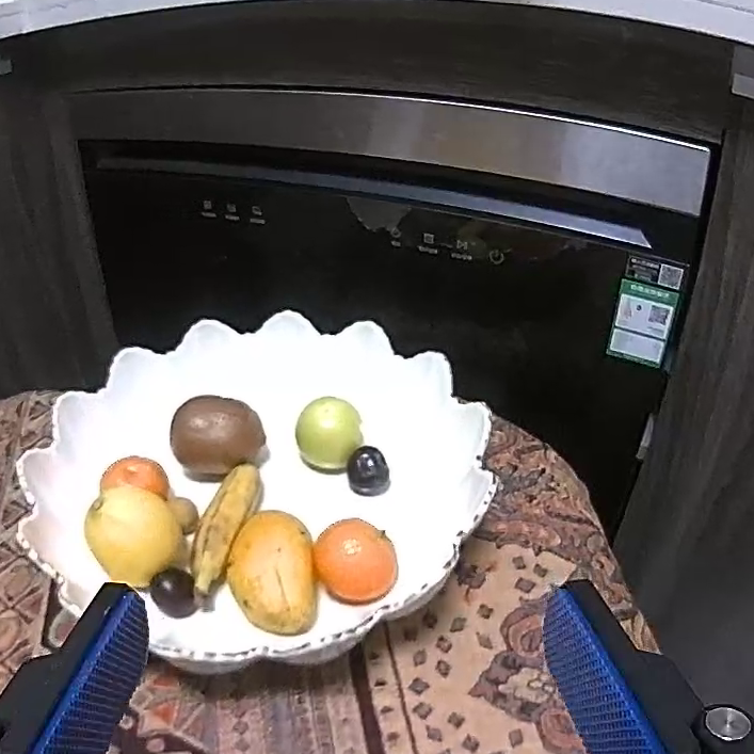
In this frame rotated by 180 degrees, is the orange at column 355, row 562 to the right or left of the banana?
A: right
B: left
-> B
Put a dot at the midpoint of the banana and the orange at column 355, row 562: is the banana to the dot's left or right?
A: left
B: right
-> A
